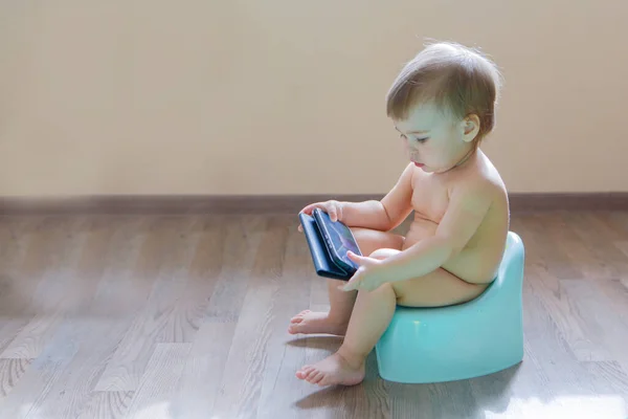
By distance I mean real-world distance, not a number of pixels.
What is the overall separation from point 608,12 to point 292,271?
1067 millimetres

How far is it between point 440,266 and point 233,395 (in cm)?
41

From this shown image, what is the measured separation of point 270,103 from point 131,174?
1.45ft

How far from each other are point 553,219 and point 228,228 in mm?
882

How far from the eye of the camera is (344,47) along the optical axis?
6.46 ft

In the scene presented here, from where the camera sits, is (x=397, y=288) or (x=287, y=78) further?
(x=287, y=78)

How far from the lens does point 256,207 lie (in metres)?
2.10

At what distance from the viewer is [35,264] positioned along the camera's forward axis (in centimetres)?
179

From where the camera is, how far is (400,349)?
125 centimetres

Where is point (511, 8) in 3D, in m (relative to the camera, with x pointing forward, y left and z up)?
(1.93, -0.51, 0.52)

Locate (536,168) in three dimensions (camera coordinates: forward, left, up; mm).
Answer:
(2061, -618, 115)

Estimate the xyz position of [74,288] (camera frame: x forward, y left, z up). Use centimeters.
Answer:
(166, 53, -18)

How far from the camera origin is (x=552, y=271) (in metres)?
1.70

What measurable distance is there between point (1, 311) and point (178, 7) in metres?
0.89

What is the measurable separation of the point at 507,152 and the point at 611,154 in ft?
0.95

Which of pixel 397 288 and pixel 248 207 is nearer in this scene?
pixel 397 288

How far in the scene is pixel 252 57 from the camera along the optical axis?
1.98 m

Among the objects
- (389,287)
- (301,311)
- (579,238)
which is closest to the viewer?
(389,287)

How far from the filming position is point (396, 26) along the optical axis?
1.95m

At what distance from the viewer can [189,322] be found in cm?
150

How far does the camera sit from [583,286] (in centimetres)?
162

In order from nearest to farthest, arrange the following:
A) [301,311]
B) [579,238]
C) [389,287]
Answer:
[389,287], [301,311], [579,238]
